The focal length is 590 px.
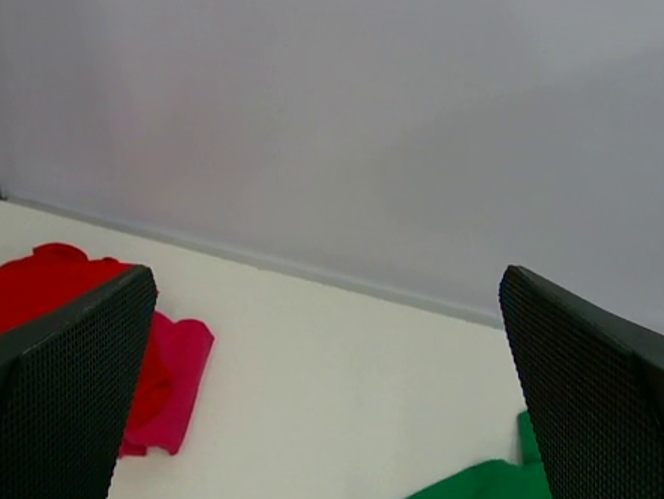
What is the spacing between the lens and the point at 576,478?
0.367 feet

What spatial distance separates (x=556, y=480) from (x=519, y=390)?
766 mm

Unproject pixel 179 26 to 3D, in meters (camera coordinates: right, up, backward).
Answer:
(-0.164, 0.240, -0.621)

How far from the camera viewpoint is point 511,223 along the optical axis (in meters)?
0.783

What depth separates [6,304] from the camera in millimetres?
607

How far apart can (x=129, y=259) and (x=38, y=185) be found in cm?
16.5

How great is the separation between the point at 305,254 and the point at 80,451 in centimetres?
75.2

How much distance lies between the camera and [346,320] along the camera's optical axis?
2.747 feet

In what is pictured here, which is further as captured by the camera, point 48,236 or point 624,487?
point 48,236

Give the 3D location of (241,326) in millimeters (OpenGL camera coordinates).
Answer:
(-119, -101, -785)

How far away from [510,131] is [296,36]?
26.9 cm

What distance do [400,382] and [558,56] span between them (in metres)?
0.449

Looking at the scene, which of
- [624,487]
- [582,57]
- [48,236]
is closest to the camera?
[624,487]

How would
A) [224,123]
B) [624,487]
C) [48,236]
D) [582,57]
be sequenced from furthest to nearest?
[48,236] > [224,123] > [582,57] > [624,487]

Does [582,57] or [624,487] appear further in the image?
[582,57]

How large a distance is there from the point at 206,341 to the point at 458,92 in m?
0.415

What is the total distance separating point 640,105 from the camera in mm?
641

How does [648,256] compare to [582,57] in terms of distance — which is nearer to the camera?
[582,57]

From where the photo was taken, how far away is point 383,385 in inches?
30.89

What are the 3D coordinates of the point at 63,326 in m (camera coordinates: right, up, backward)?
(-0.047, -0.014, -0.106)

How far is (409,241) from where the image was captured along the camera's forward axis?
824mm

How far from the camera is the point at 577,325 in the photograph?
0.109 m

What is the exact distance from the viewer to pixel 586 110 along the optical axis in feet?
2.137
